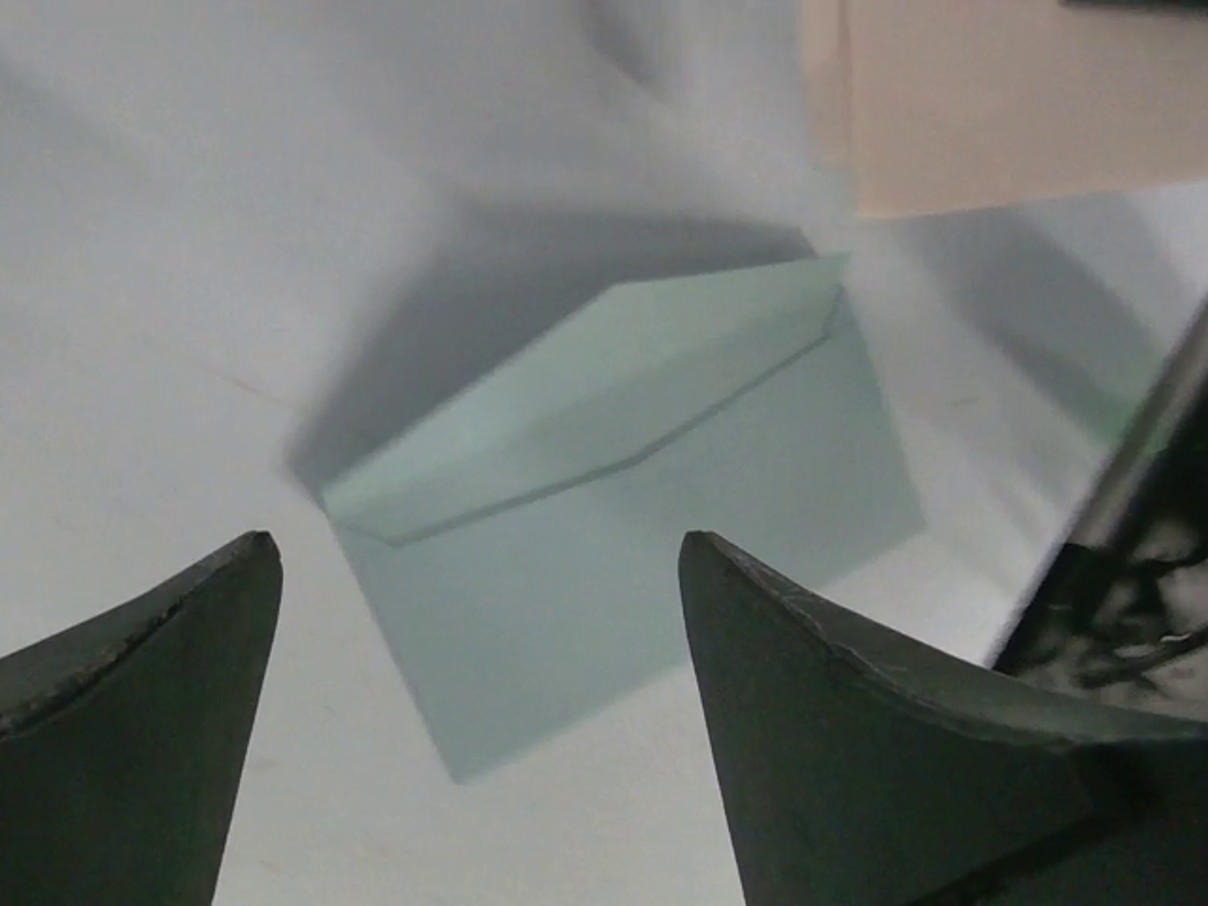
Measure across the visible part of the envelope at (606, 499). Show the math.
Physical size ≈ 22.0 cm
Opposite edges: (379, 626), (866, 355)
Size in the image = sqrt((866 - 379)^2 + (626 - 355)^2) = 557 px
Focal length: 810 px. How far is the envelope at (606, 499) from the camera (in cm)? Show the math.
Distance = focal length * physical size / size in the image = 810 * 22.0 / 557 = 32.0 cm
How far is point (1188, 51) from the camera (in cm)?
19.5
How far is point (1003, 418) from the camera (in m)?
0.345
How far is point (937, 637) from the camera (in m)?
0.344
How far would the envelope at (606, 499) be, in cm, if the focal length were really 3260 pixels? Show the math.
Distance = focal length * physical size / size in the image = 3260 * 22.0 / 557 = 128.8 cm
